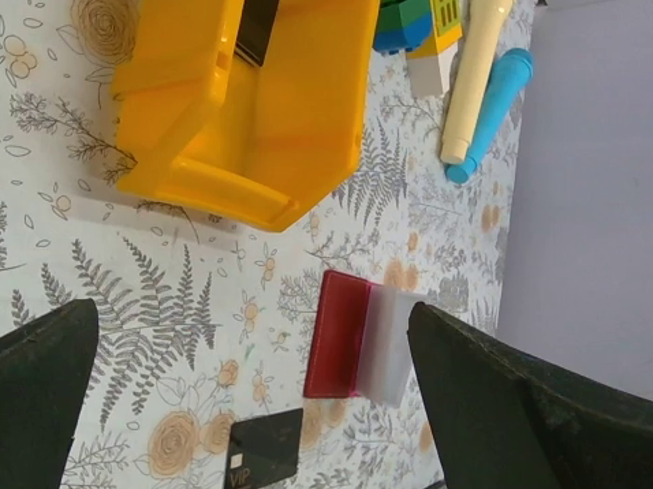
Q1. From fingertips to the yellow bin at <243, 81>, what's the distance (cm)? No need to be exact.
A1. ~23 centimetres.

